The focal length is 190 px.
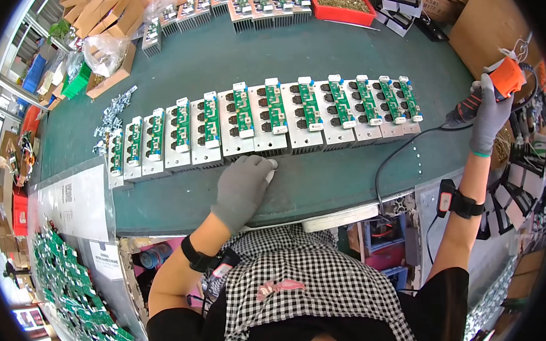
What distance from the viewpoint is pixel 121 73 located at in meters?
0.401

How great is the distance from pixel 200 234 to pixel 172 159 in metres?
0.151

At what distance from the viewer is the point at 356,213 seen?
0.394m

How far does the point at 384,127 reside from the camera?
32.2 cm

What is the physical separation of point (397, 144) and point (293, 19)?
43.4 cm

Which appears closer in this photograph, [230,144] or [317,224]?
[230,144]

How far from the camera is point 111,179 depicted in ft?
1.065

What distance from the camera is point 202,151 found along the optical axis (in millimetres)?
328

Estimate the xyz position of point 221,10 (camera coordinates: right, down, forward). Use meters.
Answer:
(-0.163, -0.519, 0.450)

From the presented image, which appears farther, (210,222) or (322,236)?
(322,236)

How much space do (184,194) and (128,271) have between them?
29.4 cm

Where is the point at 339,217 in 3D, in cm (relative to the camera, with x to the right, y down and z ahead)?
(14.6, 10.5, 39.7)

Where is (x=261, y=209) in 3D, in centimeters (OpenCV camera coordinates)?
(-2.2, 7.2, 35.5)

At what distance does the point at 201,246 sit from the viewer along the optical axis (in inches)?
10.71

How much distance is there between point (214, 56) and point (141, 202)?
410mm

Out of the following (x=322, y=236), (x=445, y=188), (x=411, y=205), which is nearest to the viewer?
(x=445, y=188)

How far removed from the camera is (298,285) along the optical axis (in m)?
0.207

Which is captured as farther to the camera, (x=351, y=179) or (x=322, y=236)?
(x=322, y=236)

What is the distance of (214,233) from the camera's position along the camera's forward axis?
27.9cm

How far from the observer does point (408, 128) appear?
1.049 feet

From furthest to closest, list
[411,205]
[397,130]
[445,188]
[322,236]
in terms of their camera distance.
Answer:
[322,236] → [411,205] → [397,130] → [445,188]

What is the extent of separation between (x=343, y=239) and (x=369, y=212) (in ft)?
2.437

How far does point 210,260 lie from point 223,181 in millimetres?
136
